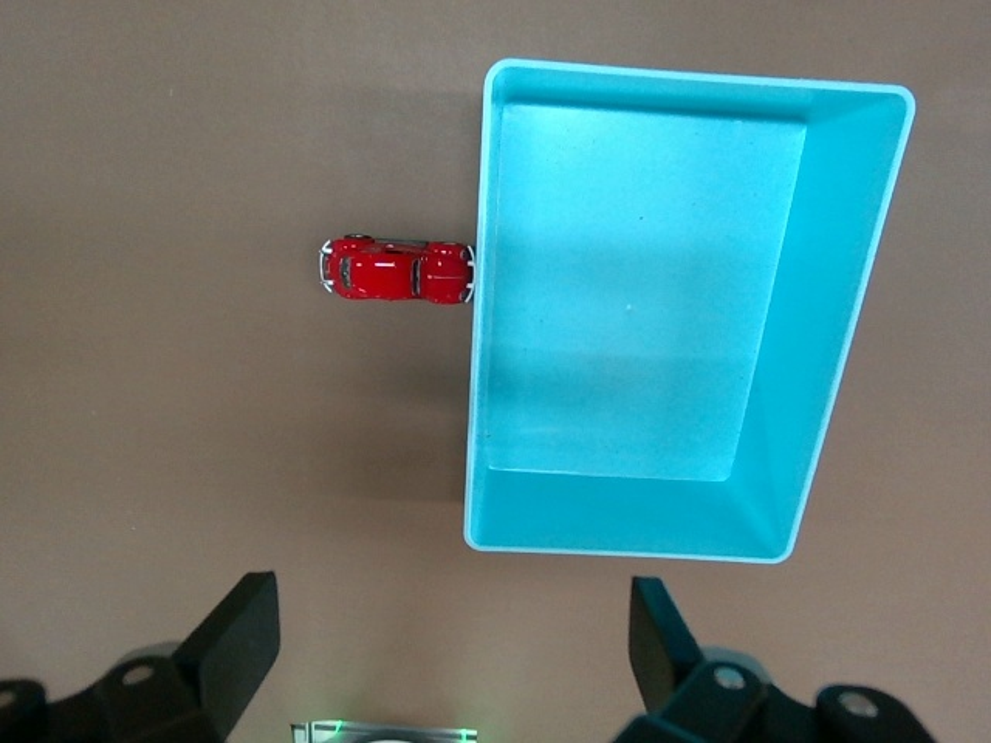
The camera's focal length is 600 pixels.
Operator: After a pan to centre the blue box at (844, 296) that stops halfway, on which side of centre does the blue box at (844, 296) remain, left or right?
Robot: right
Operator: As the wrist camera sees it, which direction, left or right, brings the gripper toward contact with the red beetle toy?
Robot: left
